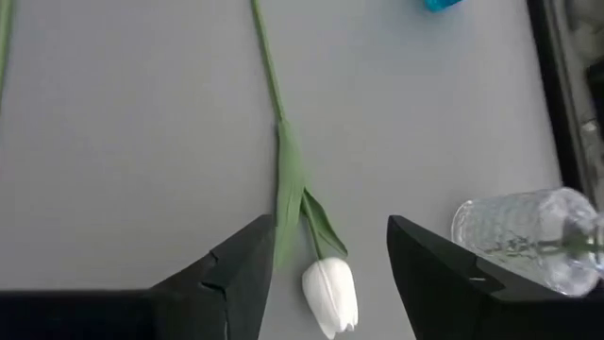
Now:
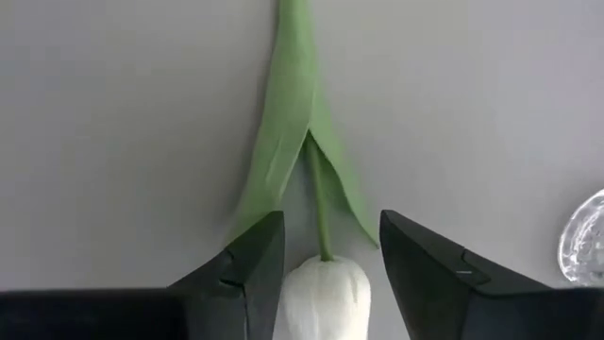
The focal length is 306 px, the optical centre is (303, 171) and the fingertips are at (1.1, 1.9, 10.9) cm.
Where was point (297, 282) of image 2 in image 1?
[310, 274]
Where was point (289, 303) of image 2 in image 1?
[308, 286]
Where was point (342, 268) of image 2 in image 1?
[331, 260]
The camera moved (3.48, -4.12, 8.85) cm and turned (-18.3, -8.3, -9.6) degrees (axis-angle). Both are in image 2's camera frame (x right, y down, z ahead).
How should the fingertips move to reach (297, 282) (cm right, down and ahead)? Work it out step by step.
In image 1: (310, 274)
Lens distortion: small
Corrected for the turn = (310, 274) rotated by (18.3, 8.3, 9.6) degrees = (345, 177)
Disparity in y = 177 - 282 = -105 px
Pixels from centre = 177 - 171 = 6 px
Depth = (focal length * move down - pixels from centre * move ahead) / disparity = (306 * (-4.12) - 6 * 8.85) / (-105) = (-1260.72 - 53.1) / (-105) = -1313.82 / (-105) = 12.5 cm
Right of the camera = (x - centre x) * depth / focal length = (297 - 303) * 12.5 / 306 = -0.2 cm
Down from the camera = (y - centre y) * depth / focal length = (282 - 171) * 12.5 / 306 = 4.5 cm
Offset = (right, down, depth) - fingertips = (-0.2, 4.5, 12.5) - (1.1, 1.9, 10.9) = (-1.3, 2.6, 1.6) cm
Would closing now pinch that exact spot? no
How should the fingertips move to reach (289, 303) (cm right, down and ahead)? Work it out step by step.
In image 1: (308, 286)
Lens distortion: small
Corrected for the turn = (308, 286) rotated by (18.3, 8.3, 9.6) degrees = (341, 187)
Disparity in y = 187 - 303 = -116 px
Pixels from centre = 187 - 171 = 16 px
Depth = (focal length * move down - pixels from centre * move ahead) / disparity = (306 * (-4.12) - 16 * 8.85) / (-116) = (-1260.72 - 141.6) / (-116) = -1402.32 / (-116) = 12.1 cm
Right of the camera = (x - centre x) * depth / focal length = (289 - 303) * 12.1 / 306 = -0.6 cm
Down from the camera = (y - centre y) * depth / focal length = (303 - 171) * 12.1 / 306 = 5.2 cm
Offset = (right, down, depth) - fingertips = (-0.6, 5.2, 12.1) - (1.1, 1.9, 10.9) = (-1.7, 3.3, 1.2) cm
Would closing now pinch that exact spot? no
